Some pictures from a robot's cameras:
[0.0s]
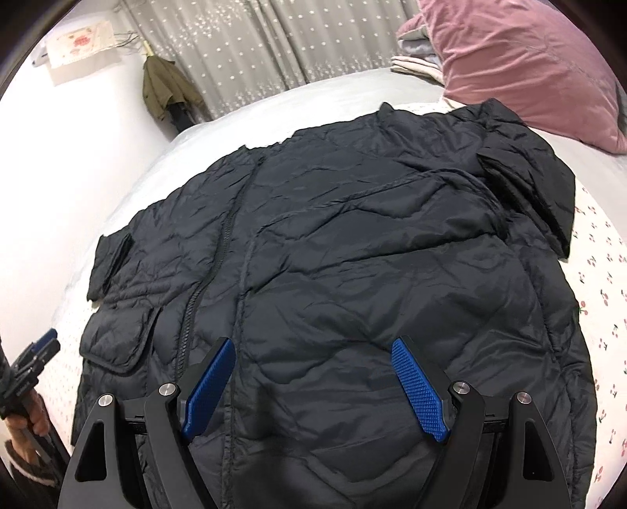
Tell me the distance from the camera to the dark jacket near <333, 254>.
approx. 17.8 cm

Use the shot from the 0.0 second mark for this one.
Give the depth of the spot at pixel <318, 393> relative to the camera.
approx. 13.0 cm

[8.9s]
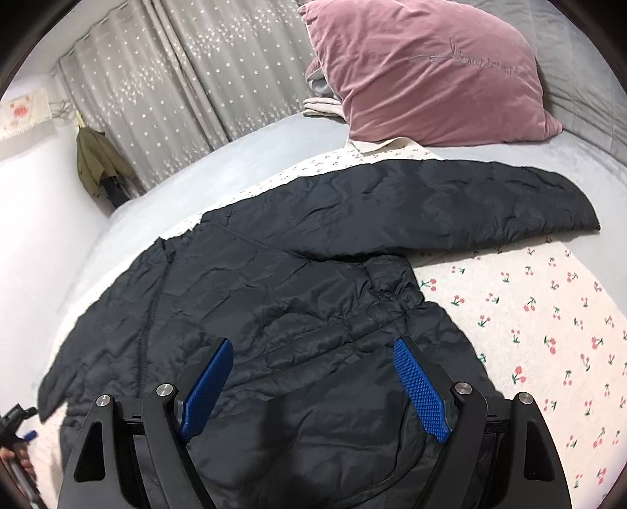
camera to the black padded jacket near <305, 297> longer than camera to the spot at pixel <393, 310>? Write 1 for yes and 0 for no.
1

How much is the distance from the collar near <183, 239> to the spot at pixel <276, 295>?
approx. 29.7 cm

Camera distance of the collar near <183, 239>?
approx. 41.3 cm

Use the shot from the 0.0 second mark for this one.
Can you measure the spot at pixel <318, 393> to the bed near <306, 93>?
approx. 112.0 cm

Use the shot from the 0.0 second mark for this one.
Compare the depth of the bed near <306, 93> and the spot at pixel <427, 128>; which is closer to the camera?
the spot at pixel <427, 128>

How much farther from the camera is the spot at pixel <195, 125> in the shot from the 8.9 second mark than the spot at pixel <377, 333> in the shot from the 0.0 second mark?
163.3 cm

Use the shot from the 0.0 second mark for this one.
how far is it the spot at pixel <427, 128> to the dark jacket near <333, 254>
approx. 24.5 cm

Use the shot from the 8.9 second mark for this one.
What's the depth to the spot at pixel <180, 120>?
approx. 169.3 cm

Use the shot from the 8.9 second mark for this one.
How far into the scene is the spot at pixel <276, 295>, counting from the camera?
approx. 22.3 cm

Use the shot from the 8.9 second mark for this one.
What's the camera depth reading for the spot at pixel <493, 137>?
approx. 33.3 cm

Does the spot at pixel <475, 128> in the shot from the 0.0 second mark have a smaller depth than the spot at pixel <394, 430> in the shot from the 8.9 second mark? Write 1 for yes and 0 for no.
0

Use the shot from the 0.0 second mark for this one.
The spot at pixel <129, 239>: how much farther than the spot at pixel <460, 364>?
approx. 25.6 cm

